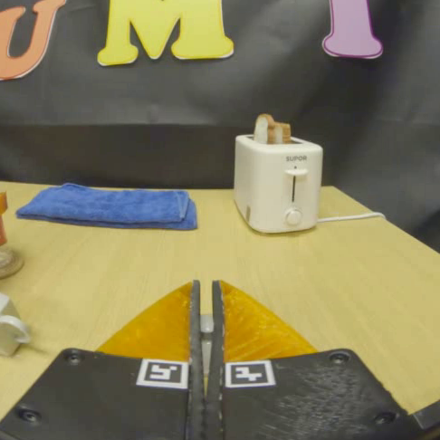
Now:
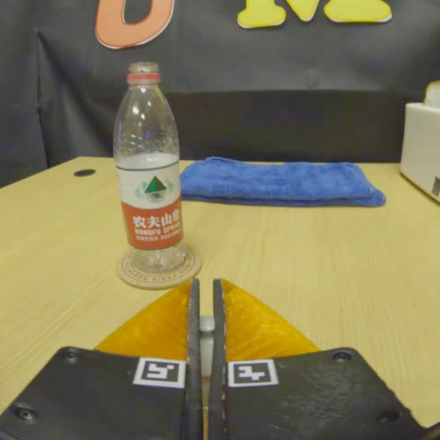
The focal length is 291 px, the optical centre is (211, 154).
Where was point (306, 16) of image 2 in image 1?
[155, 54]
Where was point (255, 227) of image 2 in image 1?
[73, 244]
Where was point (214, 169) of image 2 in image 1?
[62, 194]
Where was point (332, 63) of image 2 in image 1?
[172, 99]
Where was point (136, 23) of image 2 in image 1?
[17, 57]
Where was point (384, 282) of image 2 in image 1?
[150, 294]
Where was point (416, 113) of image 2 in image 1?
[240, 145]
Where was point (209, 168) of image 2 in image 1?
[58, 193]
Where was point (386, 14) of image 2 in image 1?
[228, 50]
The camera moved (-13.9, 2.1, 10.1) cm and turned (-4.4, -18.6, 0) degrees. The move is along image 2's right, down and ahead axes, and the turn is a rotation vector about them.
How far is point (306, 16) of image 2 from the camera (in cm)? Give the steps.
Same point in image 1: (155, 54)
Lens distortion: too large to triangulate
Estimated depth ≈ 57.9 cm
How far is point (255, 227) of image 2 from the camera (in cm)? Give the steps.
Same point in image 1: (73, 244)
Lens distortion: too large to triangulate
Estimated depth ≈ 38.0 cm
